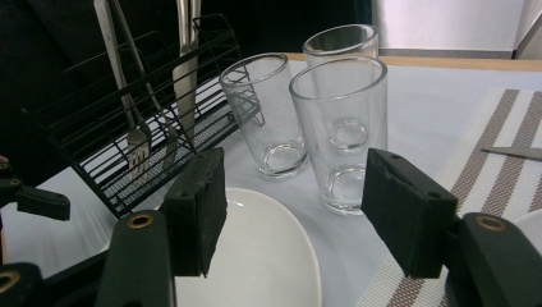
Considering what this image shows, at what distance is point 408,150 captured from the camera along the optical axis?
263 mm

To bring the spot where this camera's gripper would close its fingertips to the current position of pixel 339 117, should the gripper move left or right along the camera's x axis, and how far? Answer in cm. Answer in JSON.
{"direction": "right", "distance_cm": 3.3}

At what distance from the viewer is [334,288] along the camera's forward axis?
0.18 m

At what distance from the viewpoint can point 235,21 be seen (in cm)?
135.4

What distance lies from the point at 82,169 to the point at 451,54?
1849 mm

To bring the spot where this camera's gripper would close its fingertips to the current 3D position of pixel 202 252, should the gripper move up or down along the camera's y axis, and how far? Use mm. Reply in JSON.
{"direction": "down", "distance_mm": 20}

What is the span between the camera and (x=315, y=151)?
196 millimetres

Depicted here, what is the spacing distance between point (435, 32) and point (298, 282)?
71.37 inches

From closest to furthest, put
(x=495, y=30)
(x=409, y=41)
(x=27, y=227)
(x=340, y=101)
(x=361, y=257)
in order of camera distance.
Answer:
(x=340, y=101) < (x=361, y=257) < (x=27, y=227) < (x=495, y=30) < (x=409, y=41)

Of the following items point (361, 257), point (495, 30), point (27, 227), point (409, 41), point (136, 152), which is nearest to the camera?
point (361, 257)

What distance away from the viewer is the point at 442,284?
0.549 feet

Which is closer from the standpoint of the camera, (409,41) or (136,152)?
(136,152)

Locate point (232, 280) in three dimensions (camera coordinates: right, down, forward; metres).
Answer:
(-0.028, 0.096, 0.208)

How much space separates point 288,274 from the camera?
0.626ft

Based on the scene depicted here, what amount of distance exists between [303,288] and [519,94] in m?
0.29

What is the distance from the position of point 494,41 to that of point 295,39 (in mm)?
997

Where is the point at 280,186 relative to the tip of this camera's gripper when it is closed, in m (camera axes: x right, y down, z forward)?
(0.002, 0.026, 0.164)

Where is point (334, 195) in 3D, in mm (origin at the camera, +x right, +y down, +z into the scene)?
(50, 33, 217)

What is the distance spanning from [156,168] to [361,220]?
22.9 centimetres

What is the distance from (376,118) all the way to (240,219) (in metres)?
0.14

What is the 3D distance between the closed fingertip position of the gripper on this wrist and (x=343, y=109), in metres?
0.07

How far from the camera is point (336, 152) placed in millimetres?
187

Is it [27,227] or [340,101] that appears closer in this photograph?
[340,101]

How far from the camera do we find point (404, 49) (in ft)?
5.66

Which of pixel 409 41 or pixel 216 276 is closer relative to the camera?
pixel 216 276

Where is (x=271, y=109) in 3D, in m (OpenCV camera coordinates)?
(0.001, -0.036, 0.233)

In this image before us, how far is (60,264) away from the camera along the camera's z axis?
280 millimetres
